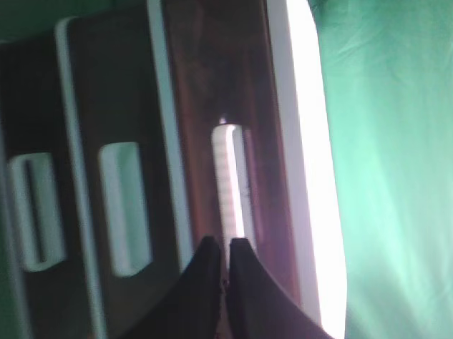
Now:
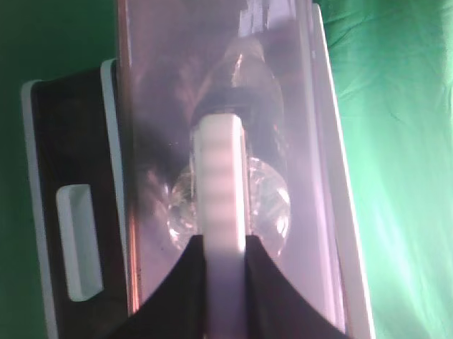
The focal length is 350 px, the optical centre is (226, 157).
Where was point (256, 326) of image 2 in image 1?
on the gripper
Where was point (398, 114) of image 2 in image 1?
[400, 75]
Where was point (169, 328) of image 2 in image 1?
on the gripper
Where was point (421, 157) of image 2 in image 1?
[421, 124]
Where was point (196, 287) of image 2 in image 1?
on the gripper
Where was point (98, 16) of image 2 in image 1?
out of view
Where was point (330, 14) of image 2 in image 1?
out of view
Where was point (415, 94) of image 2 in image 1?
[421, 53]
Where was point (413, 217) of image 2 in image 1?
[408, 190]
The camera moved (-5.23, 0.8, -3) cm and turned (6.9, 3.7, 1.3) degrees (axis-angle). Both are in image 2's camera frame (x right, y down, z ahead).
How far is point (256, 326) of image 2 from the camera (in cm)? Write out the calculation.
Same point in image 1: it moves with the camera, so can't triangulate
Depth by eye ≈ 8.1 cm
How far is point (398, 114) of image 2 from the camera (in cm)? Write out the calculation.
Same point in image 1: (400, 75)
Lens distortion: small
With the camera's turn undone = (400, 75) rotated by (-6.9, -3.7, -1.3) degrees = (368, 117)
Disparity in x = 368 − 398 = -30 px
Pixels from centre = 368 − 226 = 142 px
Depth = (focal length × move right − pixels from centre × move ahead) / disparity = (350 × (-5.23) − 142 × (-3)) / (-30) = (-1830.5 − (-426)) / (-30) = -1404.5 / (-30) = 46.8 cm
